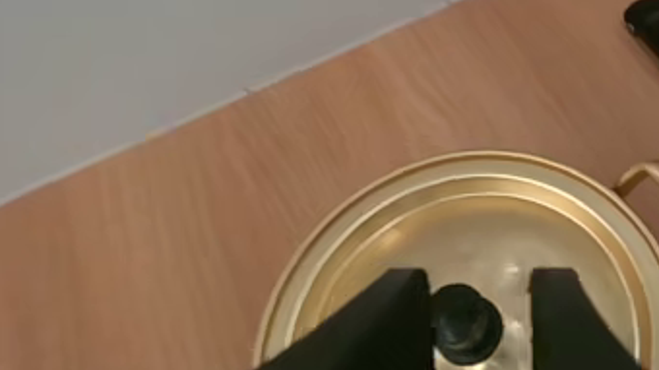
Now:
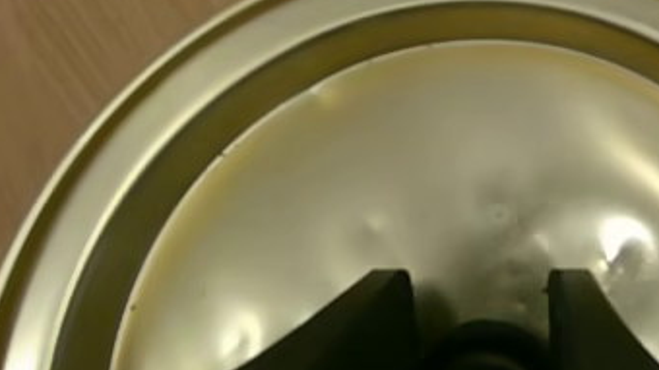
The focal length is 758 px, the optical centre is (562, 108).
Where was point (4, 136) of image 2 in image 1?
[237, 231]
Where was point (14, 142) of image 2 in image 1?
[241, 234]
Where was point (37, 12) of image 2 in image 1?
[257, 162]
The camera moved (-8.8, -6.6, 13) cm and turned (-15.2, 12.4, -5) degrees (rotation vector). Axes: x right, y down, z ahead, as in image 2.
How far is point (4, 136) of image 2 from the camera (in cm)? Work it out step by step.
In image 1: (237, 231)
Lens distortion: too large to triangulate
Estimated depth ≈ 23.9 cm
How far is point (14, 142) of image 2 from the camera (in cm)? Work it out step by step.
In image 1: (241, 234)
Lens distortion: too large to triangulate
Estimated depth ≈ 23.9 cm
